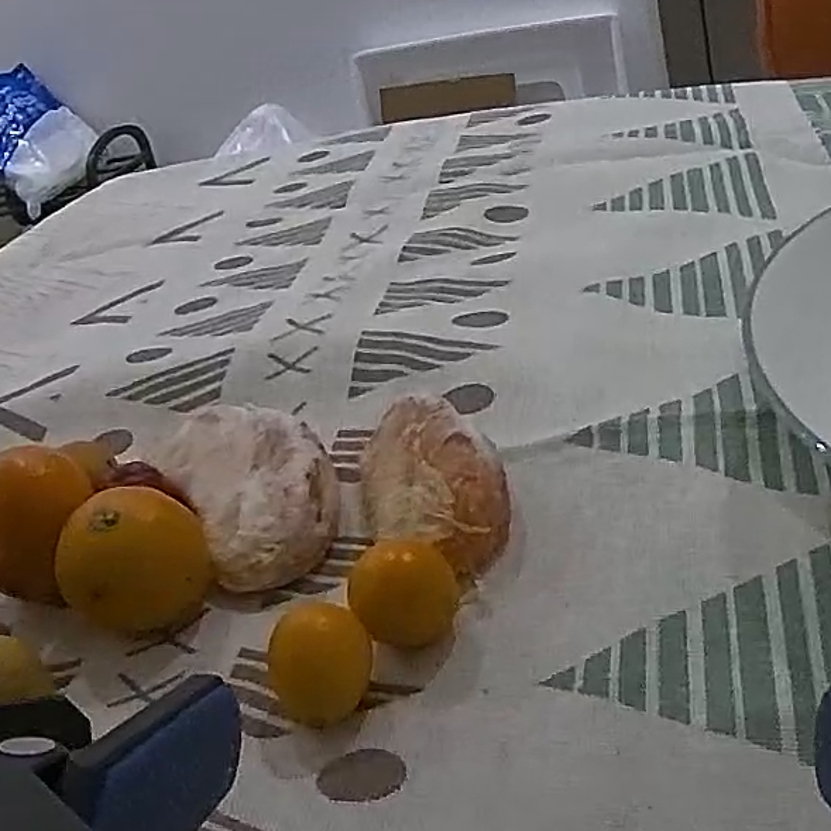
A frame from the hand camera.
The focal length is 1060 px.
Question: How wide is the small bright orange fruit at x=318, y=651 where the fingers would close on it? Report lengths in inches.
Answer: 0.9 in

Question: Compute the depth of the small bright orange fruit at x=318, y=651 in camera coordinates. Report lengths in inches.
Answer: 8.6 in

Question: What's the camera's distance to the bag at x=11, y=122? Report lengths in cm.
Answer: 181.5 cm

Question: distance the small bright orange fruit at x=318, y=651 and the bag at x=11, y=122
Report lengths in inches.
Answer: 77.7 in

